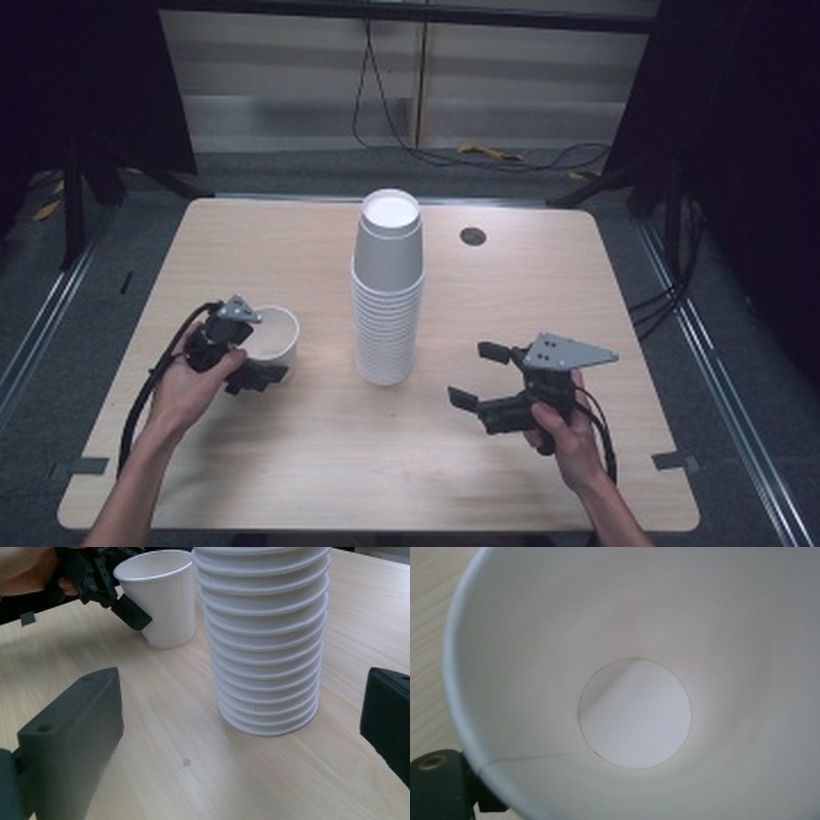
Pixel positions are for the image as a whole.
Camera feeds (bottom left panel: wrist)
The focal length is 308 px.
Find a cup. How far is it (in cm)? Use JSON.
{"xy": [161, 594], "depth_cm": 31.6}
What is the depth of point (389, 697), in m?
0.082
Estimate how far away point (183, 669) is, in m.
0.329
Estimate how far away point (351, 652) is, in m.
0.315
